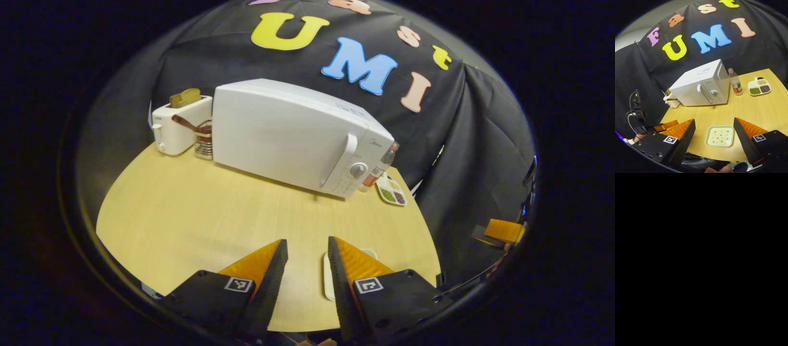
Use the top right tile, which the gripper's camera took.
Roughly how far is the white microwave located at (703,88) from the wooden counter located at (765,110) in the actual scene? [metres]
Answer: 0.391 m
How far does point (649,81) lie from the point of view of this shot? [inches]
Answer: 38.9 in
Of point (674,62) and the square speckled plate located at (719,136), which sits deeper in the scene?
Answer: point (674,62)
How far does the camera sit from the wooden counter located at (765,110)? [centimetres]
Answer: 28.1 cm
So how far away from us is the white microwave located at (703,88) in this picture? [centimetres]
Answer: 45.5 cm
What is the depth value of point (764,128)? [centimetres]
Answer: 21.4 cm
